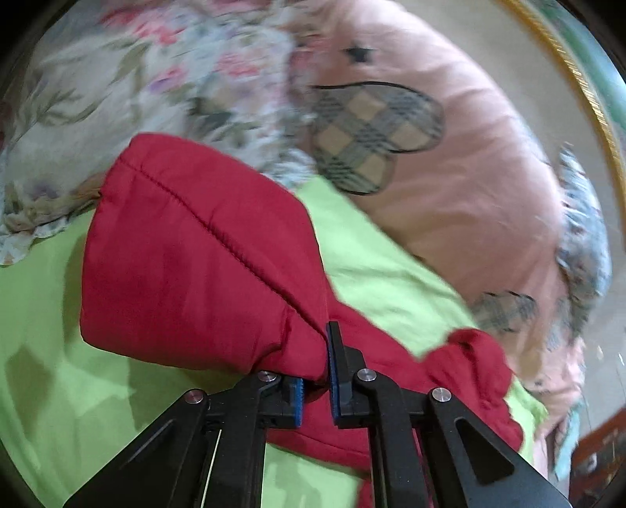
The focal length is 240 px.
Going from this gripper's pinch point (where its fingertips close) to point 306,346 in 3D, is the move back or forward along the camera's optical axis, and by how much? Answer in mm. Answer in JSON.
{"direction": "back", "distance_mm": 40}

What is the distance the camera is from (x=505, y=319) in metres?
0.47

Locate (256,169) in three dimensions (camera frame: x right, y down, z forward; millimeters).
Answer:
(-86, -135, 331)

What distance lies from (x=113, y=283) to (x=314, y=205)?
317 millimetres

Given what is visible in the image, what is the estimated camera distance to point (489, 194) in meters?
0.35

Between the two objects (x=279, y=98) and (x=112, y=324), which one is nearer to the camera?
(x=112, y=324)

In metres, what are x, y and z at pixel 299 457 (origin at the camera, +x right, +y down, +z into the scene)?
(-0.013, 0.163, 0.156)

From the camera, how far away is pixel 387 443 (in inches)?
1.81

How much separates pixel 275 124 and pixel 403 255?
31.0 cm

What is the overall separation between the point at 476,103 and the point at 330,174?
311mm

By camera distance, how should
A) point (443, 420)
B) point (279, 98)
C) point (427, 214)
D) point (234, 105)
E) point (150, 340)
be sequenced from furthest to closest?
point (427, 214), point (279, 98), point (234, 105), point (150, 340), point (443, 420)

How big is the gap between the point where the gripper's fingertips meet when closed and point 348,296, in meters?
0.20

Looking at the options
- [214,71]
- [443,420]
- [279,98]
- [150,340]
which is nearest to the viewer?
[443,420]

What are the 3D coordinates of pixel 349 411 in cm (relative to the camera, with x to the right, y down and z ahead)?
(1.0, 4.5, 6.3)

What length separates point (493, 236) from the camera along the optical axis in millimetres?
385

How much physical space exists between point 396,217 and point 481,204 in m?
0.17

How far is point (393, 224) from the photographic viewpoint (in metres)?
0.43

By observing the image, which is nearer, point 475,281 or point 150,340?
point 150,340

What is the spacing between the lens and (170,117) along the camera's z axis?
0.18 metres

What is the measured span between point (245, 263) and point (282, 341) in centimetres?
3.3

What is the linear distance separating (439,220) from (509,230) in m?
0.16

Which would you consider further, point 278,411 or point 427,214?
point 427,214

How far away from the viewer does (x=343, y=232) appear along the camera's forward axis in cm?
36.2

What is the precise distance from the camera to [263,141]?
1.052ft

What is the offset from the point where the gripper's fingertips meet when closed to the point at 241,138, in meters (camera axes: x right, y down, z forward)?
(-0.096, -0.197, 0.152)

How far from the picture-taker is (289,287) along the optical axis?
98 mm

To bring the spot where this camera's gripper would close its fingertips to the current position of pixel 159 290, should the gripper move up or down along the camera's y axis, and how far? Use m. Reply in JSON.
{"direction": "up", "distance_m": 0.025}
